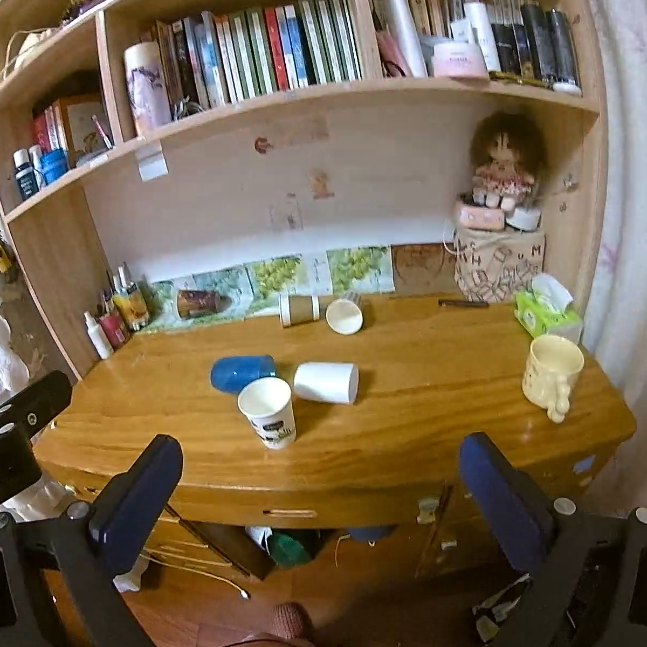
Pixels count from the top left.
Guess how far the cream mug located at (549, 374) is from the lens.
Approximately 38.1 centimeters
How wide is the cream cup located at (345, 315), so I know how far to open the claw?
Approximately 7.6 centimeters
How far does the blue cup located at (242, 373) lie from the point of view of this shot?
Approximately 52.9 centimeters
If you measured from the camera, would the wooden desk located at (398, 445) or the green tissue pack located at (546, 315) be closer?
The wooden desk
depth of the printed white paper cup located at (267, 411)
Approximately 43.2 centimeters
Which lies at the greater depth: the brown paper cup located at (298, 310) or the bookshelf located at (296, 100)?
The brown paper cup
